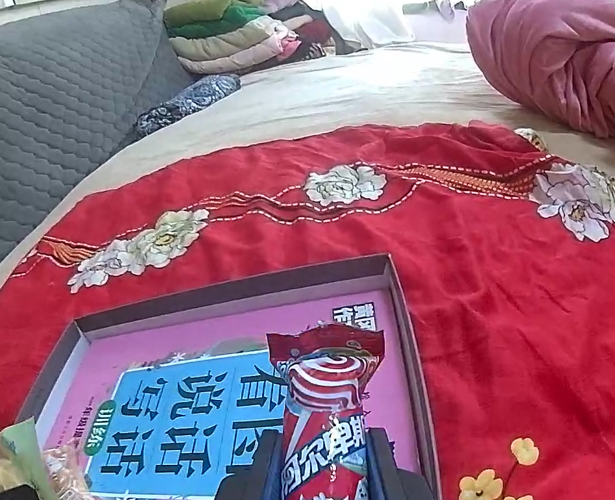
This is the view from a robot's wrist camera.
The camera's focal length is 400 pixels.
(1) 400 millimetres: is the spot at <597, 310> farther than that from the camera? True or false?
Solution: False
(2) Estimate how far from the lens the tall red snack stick at pixel <324, 469> is. (in mm) A rough figure will do.
Solution: 88
(3) How far into the scene is the spot at <250, 24>, counting from the camera? (in mm) A rough figure will do.
Solution: 1622
(4) Give me the direct distance from the spot at <220, 358> to the spot at <250, 24>. (in mm) A rough figure will do.
Solution: 1768
